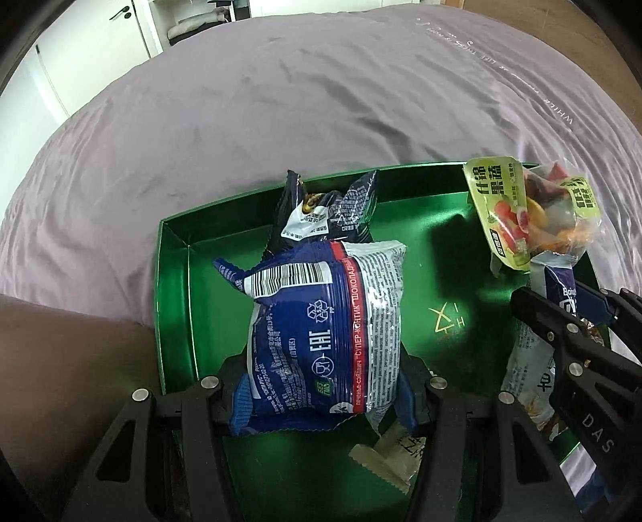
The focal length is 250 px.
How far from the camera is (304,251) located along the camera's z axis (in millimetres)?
94

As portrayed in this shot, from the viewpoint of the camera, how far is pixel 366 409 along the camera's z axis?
8.1 centimetres

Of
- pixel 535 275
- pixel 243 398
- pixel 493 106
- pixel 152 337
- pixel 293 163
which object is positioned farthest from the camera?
pixel 493 106

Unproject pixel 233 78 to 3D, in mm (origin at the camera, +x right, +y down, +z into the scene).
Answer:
(-110, -235, 218)

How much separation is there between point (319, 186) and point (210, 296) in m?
0.091

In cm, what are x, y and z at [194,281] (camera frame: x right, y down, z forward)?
(-8.2, 0.7, 14.2)

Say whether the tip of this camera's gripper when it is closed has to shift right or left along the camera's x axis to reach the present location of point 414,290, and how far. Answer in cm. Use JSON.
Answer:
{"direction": "right", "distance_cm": 5.3}

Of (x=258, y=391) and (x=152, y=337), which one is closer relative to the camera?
(x=258, y=391)

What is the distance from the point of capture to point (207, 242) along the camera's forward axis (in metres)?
0.149

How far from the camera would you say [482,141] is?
0.552ft

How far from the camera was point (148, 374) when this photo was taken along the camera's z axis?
9.6 cm

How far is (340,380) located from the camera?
79mm

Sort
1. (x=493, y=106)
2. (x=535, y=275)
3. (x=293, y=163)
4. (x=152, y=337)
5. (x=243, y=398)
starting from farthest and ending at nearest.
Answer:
(x=493, y=106) → (x=293, y=163) → (x=152, y=337) → (x=535, y=275) → (x=243, y=398)

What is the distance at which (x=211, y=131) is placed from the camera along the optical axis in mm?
177

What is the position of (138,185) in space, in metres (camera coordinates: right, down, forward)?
(-0.160, -0.074, 0.159)

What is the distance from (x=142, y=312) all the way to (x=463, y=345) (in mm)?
202

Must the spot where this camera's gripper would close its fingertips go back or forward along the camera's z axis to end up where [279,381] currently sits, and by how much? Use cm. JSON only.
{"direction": "back", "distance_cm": 4.9}

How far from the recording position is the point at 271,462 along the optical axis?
105mm

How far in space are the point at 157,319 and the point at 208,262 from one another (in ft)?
0.172

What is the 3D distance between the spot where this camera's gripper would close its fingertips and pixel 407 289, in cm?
5.5

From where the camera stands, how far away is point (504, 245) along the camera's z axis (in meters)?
0.108

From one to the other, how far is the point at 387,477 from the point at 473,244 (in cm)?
15.1

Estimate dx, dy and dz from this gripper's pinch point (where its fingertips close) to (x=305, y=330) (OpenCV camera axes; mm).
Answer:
(-6, -15, -52)

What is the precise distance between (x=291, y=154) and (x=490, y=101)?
0.252 m

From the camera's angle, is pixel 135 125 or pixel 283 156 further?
pixel 135 125

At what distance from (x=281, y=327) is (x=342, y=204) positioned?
0.210 feet

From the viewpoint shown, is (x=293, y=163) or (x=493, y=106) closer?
(x=293, y=163)
